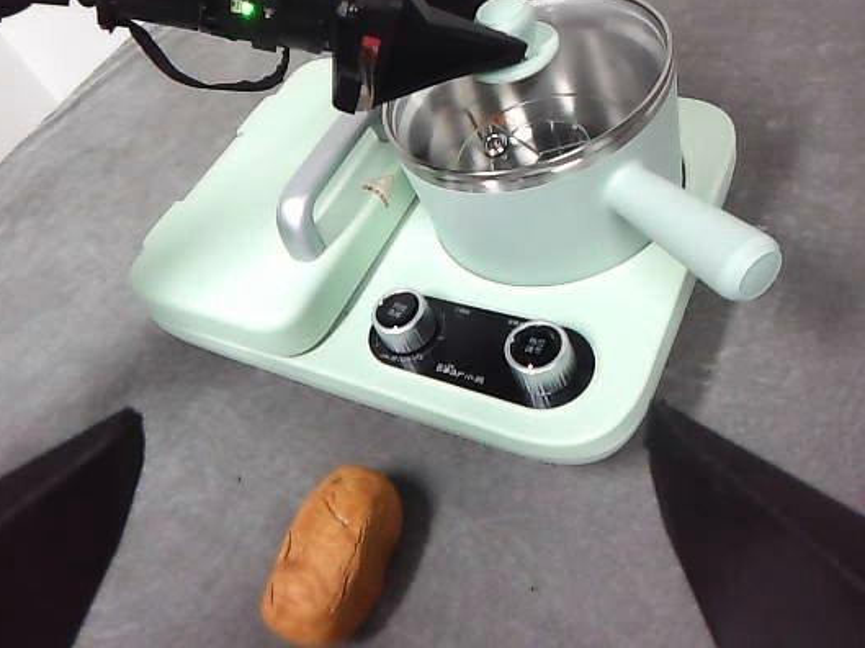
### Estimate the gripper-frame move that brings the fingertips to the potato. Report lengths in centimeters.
3.5 centimeters left, 21.0 centimeters down and 17.4 centimeters forward in the gripper frame.

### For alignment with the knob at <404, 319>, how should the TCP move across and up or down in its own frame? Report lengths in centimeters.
In the gripper's frame, pointing the fingers straight at the knob at <404, 319> calls for a shift of 0.5 centimeters right and 11.2 centimeters down.

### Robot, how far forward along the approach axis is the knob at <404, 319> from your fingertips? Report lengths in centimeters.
Around 26.6 centimeters to go.

